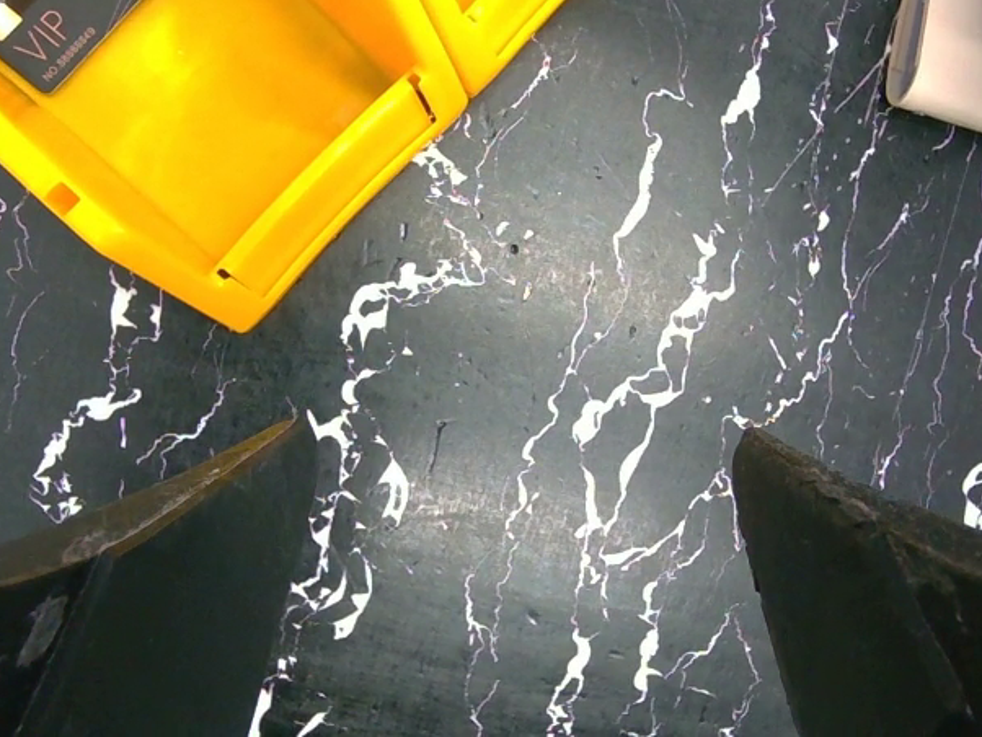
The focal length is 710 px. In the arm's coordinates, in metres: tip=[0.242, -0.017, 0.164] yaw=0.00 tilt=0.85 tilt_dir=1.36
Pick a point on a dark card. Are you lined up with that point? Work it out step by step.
Dark card: at (41, 4)
Going straight down, the gripper lands at: (437, 377)
Offset right in the picture ≈ -0.142 m
Offset up in the picture ≈ 0.137 m
Picture right, in the arm's axes = (cos(yaw), sin(yaw)) = (cos(0.00), sin(0.00)) = (1.000, 0.000)
Picture up, in the arm's axes = (-sin(yaw), cos(yaw)) = (0.000, 1.000)
Move = offset right * picture right + offset up * picture up = -0.142 * (1.000, 0.000) + 0.137 * (0.000, 1.000) = (-0.142, 0.137) m
Target = tip + move = (0.242, -0.017) + (-0.142, 0.137) = (0.100, 0.120) m
Distance to move = sqrt((-0.142)^2 + 0.137^2) = 0.197 m
Lined up (within 0.02 m)? 0.197 >= 0.02, so no
